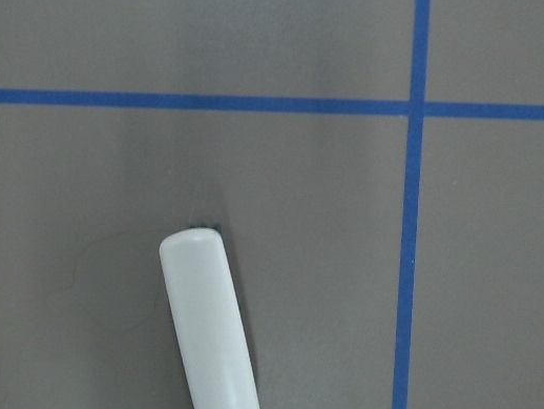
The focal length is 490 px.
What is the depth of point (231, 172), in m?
0.331
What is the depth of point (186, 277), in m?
0.283
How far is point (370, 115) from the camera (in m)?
0.325
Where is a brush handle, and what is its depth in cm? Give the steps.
Position in the image: (200, 288)
Opposite edges: (184, 366), (247, 352)
Size in pixels = √((247 − 184)² + (366 − 352)²) = 65 px
Physical size ≈ 3.9 cm
Distance = focal length × physical size / size in pixels = 490 × 3.9 / 65 = 29.4 cm
